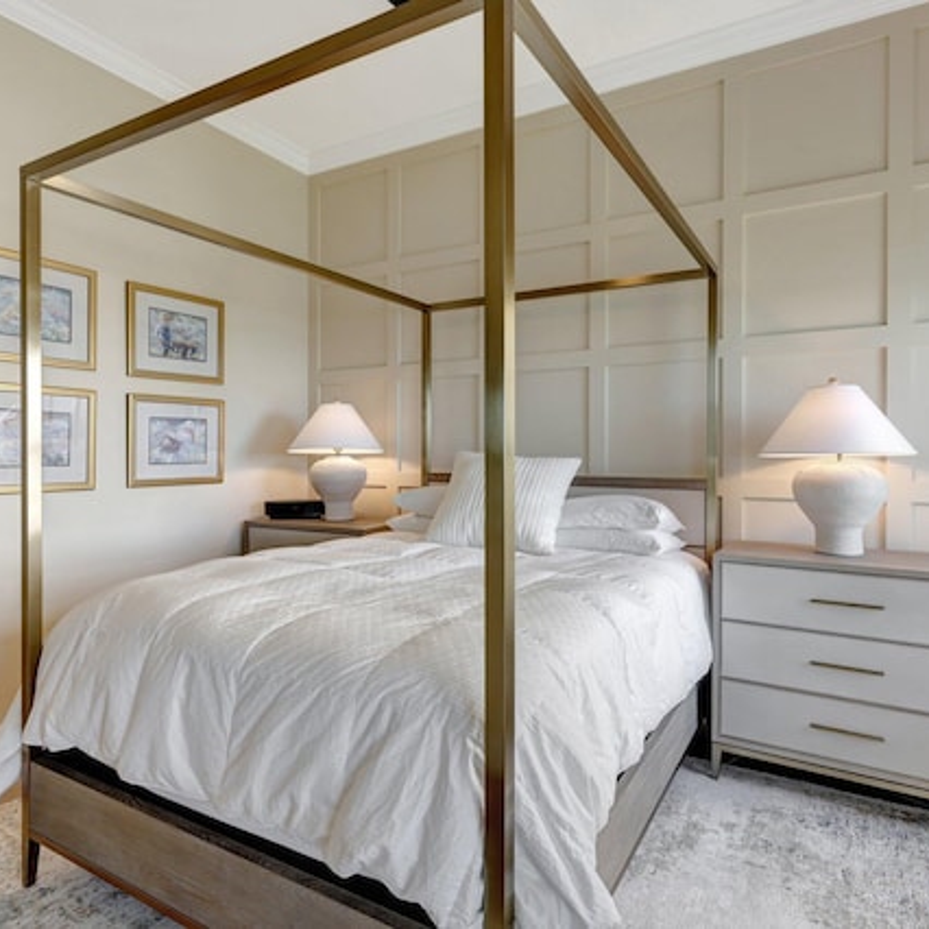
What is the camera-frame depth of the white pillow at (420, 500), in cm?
306.6
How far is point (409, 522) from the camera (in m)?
3.02
